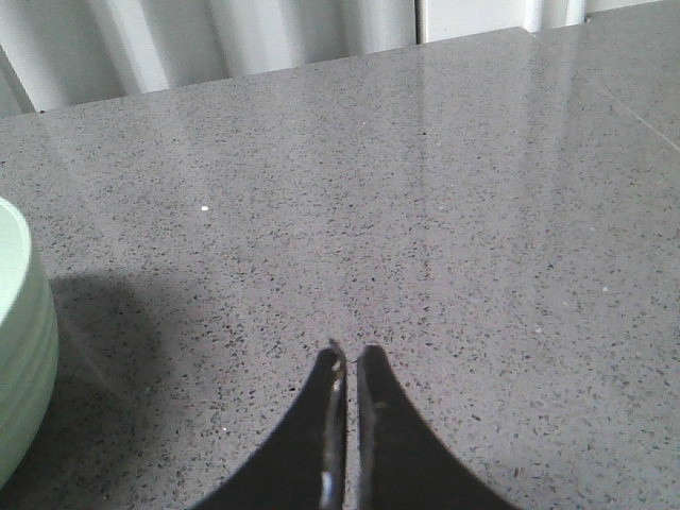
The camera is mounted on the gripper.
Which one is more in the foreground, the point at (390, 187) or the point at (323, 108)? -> the point at (390, 187)
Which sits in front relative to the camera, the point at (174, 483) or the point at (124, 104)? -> the point at (174, 483)
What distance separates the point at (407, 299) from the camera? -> around 304 mm
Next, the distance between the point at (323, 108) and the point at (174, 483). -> around 368 mm
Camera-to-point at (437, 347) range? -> around 275 mm
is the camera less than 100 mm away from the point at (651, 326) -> no
